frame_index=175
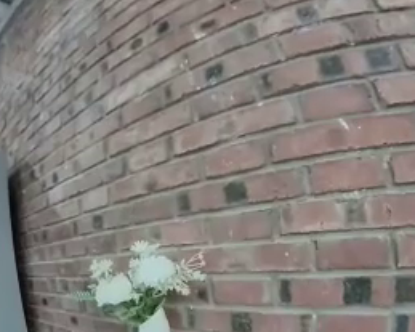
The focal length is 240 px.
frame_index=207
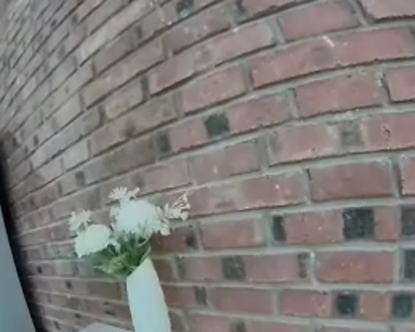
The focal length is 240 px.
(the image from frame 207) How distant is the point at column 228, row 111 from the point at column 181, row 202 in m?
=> 0.17
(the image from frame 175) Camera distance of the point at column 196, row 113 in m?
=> 0.49
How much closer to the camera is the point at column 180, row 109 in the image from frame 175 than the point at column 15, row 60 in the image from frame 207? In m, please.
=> 0.21
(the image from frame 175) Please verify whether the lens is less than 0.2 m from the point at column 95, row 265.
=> no
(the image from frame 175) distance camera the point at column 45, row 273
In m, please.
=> 0.64
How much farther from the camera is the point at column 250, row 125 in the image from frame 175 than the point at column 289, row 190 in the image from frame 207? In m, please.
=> 0.09
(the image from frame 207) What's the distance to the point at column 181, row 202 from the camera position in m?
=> 0.43
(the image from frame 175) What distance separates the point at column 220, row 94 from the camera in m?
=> 0.48
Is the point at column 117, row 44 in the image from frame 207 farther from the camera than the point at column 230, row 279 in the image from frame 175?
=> yes
